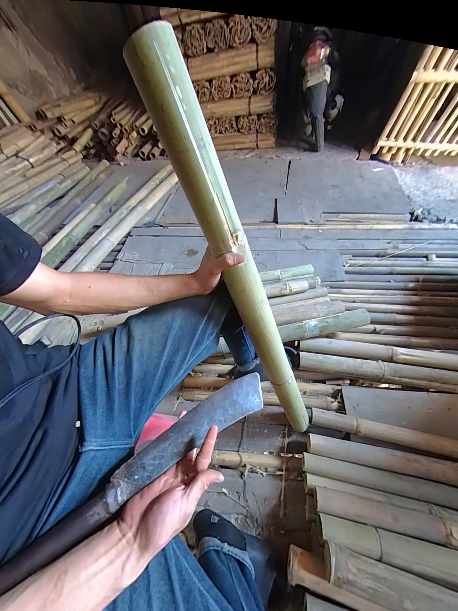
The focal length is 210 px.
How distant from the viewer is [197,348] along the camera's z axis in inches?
18.81

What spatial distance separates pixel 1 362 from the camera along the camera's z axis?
0.263 meters

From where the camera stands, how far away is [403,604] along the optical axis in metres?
0.444

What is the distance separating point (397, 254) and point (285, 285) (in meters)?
0.781

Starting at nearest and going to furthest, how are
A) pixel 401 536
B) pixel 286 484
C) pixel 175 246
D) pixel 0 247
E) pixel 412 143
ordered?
pixel 0 247
pixel 401 536
pixel 286 484
pixel 175 246
pixel 412 143

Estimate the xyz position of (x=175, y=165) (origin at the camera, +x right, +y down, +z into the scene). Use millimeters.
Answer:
(-84, -221, 332)

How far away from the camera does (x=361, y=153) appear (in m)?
2.034

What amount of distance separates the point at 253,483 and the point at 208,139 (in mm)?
948

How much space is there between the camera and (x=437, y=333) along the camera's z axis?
0.949 meters

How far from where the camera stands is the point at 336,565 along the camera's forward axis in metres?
0.478

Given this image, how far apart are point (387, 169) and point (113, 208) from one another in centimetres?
250.8

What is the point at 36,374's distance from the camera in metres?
0.324

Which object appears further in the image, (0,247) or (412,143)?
(412,143)

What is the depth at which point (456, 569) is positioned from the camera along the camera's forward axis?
49.0cm

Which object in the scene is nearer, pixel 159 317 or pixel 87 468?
pixel 87 468

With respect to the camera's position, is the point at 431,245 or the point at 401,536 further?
the point at 431,245

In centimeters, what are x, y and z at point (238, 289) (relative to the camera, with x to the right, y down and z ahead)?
(1.9, -3.2, 43.0)

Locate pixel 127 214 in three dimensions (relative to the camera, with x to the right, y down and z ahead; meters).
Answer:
(-0.822, -0.739, 1.710)

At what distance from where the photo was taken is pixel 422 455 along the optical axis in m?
0.673

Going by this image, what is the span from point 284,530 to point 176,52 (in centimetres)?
110.7

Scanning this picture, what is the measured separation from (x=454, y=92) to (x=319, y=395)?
2479 mm

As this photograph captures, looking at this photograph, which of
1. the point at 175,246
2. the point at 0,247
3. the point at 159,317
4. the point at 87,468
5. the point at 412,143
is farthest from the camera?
the point at 412,143

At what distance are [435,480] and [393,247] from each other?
1.138 m
